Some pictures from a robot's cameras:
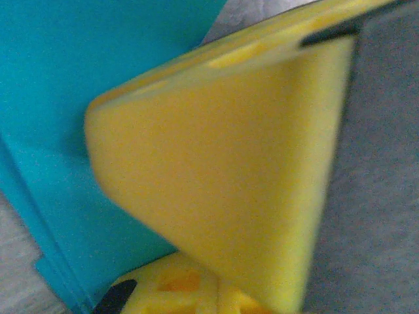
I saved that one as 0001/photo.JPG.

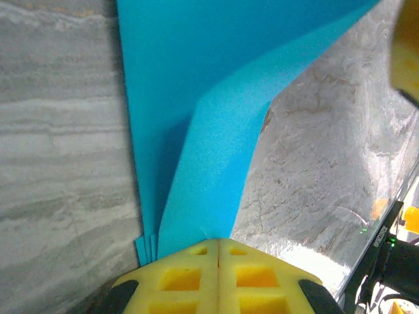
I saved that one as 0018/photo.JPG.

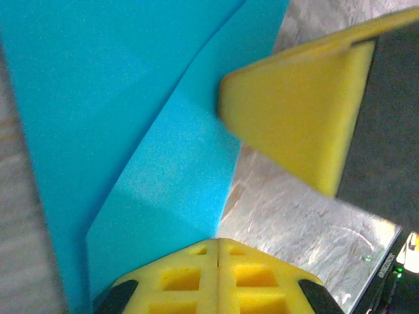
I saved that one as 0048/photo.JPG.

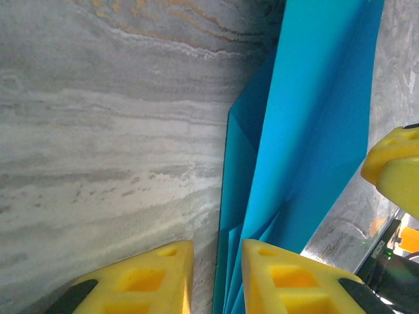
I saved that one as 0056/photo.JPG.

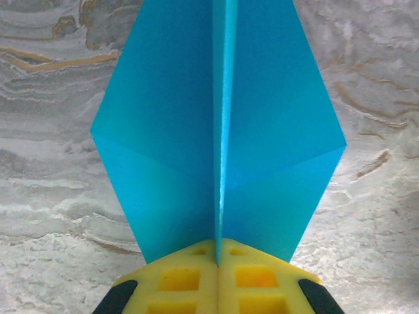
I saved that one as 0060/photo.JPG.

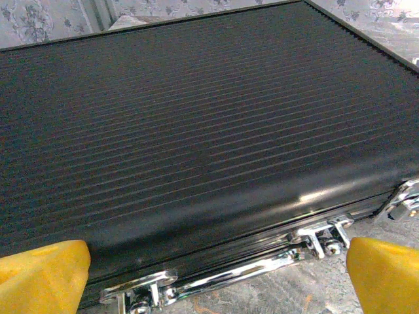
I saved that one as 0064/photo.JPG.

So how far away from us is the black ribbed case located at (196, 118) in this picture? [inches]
5.4 inches.
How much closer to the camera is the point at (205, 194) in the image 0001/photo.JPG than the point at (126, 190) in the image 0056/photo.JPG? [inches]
1.5 inches.
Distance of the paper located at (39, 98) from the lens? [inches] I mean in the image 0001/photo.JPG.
1.9 inches.
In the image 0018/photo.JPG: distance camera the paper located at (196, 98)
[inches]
2.8 inches.
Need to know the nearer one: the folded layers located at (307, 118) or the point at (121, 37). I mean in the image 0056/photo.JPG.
The point at (121, 37).
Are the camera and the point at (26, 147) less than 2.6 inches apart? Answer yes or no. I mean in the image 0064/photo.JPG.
No.
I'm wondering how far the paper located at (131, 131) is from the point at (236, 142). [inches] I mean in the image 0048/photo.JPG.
1.6 inches.
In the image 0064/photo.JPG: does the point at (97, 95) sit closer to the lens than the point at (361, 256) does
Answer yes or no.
No.
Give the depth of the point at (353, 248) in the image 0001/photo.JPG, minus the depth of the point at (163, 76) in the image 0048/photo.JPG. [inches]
-1.5 inches.
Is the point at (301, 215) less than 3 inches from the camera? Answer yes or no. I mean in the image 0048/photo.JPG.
No.
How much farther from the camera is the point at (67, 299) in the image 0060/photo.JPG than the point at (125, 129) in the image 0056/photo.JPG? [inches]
1.5 inches.
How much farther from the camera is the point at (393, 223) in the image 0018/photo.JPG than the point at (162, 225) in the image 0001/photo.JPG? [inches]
11.9 inches.
